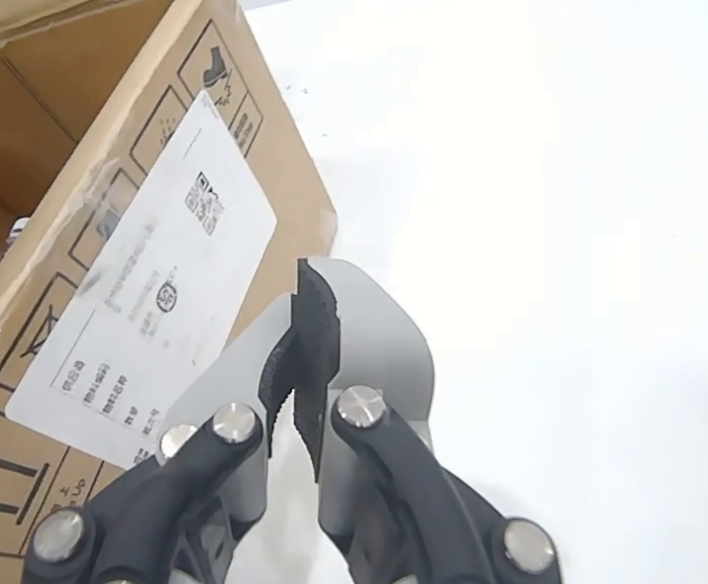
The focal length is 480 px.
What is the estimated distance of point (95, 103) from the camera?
0.253 meters

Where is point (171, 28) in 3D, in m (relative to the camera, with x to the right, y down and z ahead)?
(-0.064, -0.093, 0.160)

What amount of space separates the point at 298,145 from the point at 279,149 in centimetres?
2.0

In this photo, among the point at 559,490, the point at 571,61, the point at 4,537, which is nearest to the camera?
the point at 4,537

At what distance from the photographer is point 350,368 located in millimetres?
94

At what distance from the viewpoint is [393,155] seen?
32.2cm

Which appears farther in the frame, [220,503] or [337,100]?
[337,100]

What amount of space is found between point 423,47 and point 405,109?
73 mm

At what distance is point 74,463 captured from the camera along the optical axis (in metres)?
0.134

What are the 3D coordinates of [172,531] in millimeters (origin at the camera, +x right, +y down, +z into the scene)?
(-26, 34, 64)

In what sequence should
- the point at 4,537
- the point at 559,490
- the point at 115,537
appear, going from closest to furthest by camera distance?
the point at 115,537 < the point at 4,537 < the point at 559,490

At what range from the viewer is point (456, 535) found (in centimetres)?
6.6

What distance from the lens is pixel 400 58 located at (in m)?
0.376

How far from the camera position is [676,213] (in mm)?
246

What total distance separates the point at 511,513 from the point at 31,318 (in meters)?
0.188

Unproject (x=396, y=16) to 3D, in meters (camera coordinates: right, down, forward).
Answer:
(0.035, -0.238, 0.412)

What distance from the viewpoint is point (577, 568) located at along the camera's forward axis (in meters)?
0.179

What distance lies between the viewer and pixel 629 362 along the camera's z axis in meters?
0.215

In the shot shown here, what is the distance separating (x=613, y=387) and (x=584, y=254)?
0.070m

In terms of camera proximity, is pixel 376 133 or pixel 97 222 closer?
pixel 97 222

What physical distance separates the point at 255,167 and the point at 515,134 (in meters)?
0.177

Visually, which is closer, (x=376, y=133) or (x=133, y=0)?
(x=133, y=0)

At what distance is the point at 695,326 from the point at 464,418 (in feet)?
0.358
